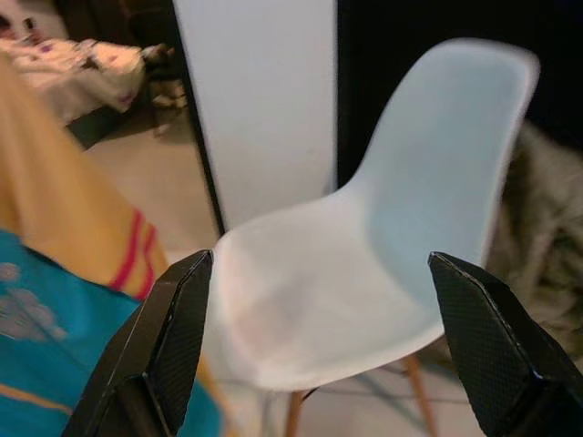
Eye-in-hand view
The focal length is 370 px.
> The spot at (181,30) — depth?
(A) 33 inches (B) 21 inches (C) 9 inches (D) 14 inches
(A) 33 inches
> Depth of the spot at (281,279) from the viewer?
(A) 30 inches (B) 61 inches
(A) 30 inches
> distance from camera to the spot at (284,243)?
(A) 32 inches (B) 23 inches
(A) 32 inches
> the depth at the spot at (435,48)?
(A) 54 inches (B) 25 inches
(B) 25 inches
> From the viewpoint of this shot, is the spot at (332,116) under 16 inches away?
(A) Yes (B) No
(B) No
